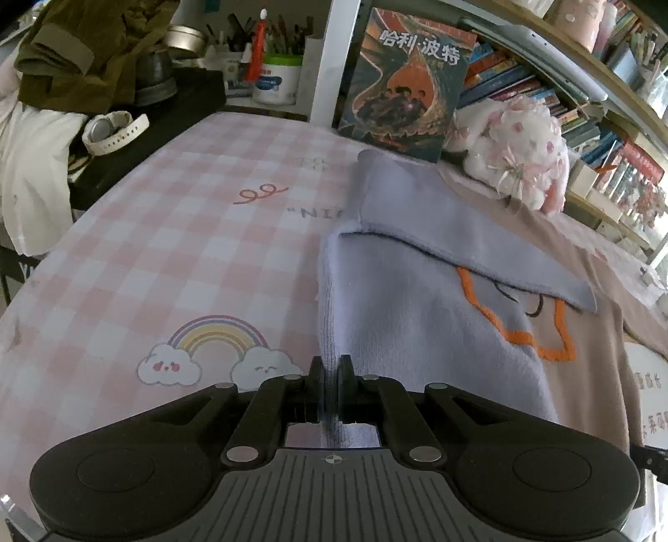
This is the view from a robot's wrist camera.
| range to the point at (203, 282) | 21.5 centimeters |
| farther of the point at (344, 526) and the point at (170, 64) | The point at (170, 64) |
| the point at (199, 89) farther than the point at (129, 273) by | 19.0 centimeters |
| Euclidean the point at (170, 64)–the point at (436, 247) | 44.5 centimeters |
